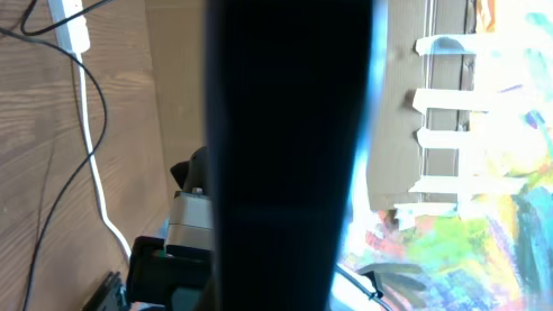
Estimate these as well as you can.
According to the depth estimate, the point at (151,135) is 94.1 cm from the camera.
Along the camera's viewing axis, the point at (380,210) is 113.2 cm out.
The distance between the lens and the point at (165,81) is 99.9 cm.
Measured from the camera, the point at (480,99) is 104.2 cm away.
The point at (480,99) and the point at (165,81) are 87.7 cm apart.
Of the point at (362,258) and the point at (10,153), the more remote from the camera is the point at (362,258).
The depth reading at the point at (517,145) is 108.2 cm.
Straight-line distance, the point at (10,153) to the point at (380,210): 96.7 cm.
